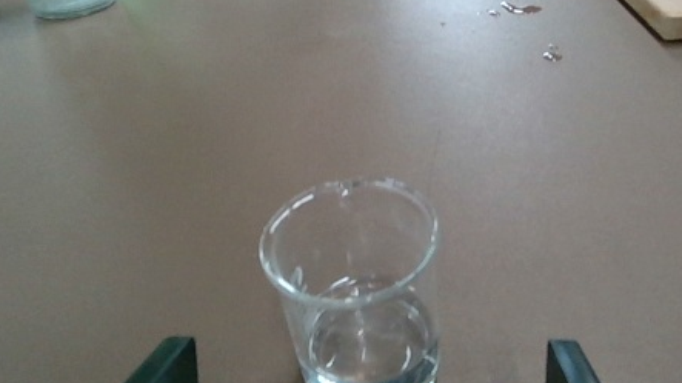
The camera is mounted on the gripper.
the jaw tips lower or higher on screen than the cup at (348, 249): Lower.
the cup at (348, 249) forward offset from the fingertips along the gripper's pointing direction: 5.4 cm.
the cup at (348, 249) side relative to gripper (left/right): Left.
